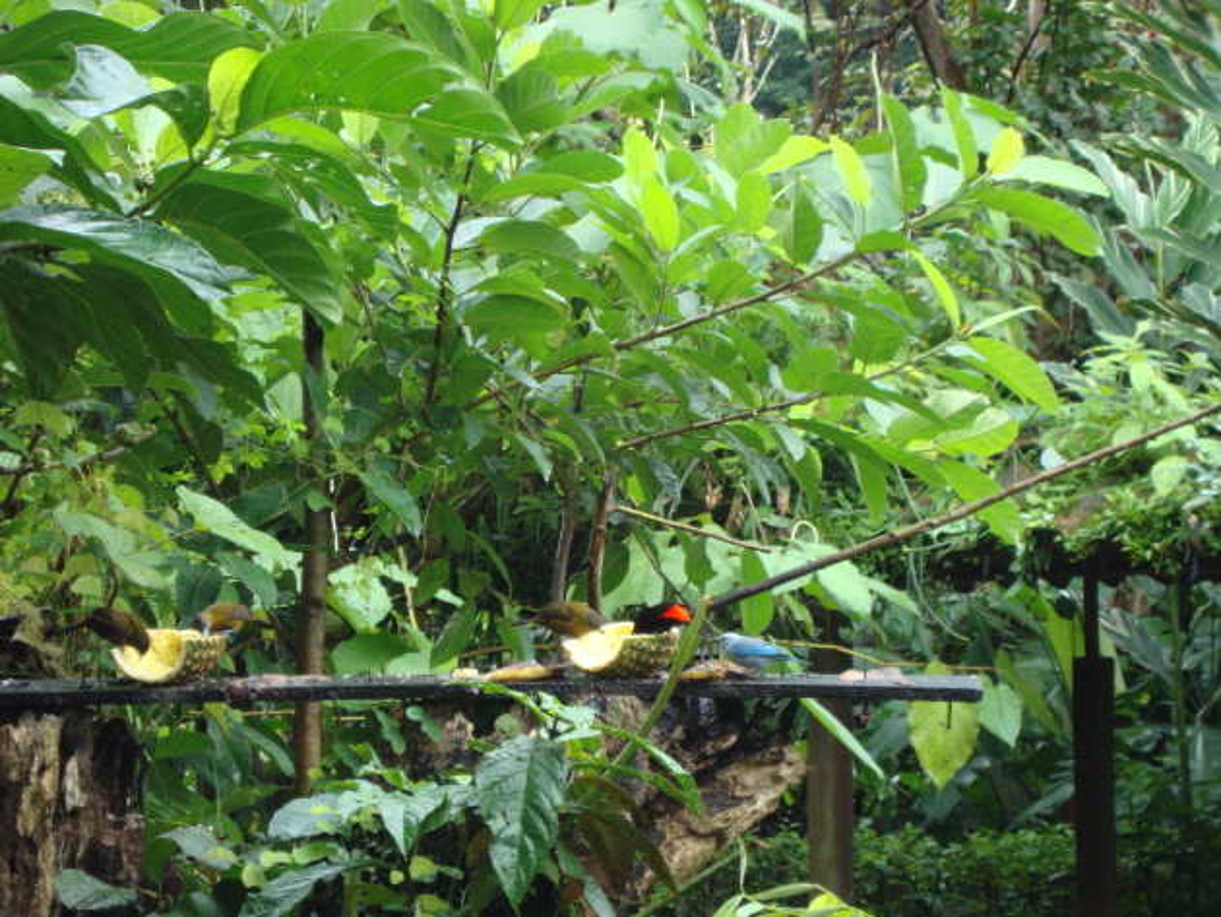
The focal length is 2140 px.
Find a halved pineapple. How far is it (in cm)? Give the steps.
Pixel: (621, 650)
Edges: (564, 652), (677, 646)
Size in the image = √((677 − 564)² + (652 − 646)²) = 113 px
Physical size ≈ 16.2 cm
Distance = focal length × physical size / size in the image = 2140 × 16.2 / 113 = 306.8 cm
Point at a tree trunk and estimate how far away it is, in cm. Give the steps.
Pixel: (313, 572)
Edges: (305, 793), (313, 316)
Size in the image = √((313 − 305)² + (793 − 316)²) = 477 px
Physical size ≈ 77.9 cm
Distance = focal length × physical size / size in the image = 2140 × 77.9 / 477 = 349.5 cm
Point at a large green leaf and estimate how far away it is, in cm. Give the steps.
Pixel: (344, 76)
Edges: (243, 90), (452, 66)
Size in the image = √((452 − 243)² + (90 − 66)²) = 210 px
Physical size ≈ 22.7 cm
Distance = focal length × physical size / size in the image = 2140 × 22.7 / 210 = 231.3 cm
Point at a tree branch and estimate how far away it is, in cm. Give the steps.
Pixel: (446, 280)
Edges: (427, 404), (471, 144)
Size in the image = √((471 − 427)² + (404 − 144)²) = 264 px
Physical size ≈ 38.0 cm
Distance = focal length × physical size / size in the image = 2140 × 38.0 / 264 = 308.0 cm
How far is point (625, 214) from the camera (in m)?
3.064
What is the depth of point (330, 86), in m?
2.299
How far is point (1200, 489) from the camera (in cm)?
496.9
